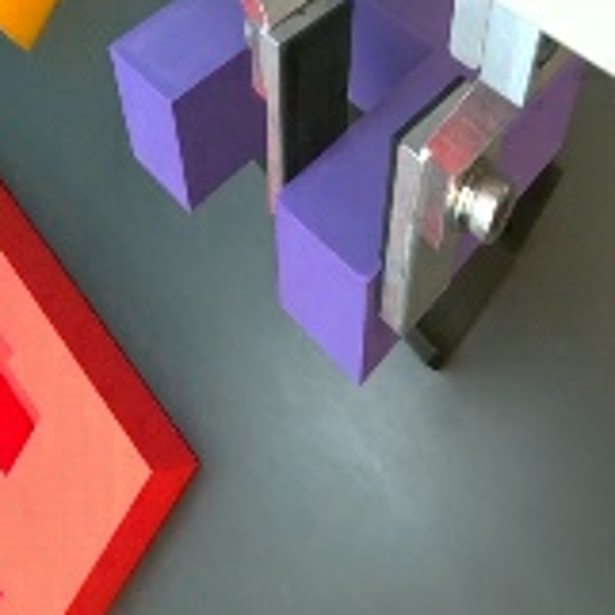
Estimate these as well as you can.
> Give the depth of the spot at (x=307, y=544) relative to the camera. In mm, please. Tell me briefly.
Somewhere near 316 mm.
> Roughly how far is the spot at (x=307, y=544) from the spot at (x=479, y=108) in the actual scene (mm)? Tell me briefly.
About 233 mm, straight-line.
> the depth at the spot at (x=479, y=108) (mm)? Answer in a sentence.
Its depth is about 124 mm.
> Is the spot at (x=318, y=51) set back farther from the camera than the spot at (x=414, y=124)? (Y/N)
Y
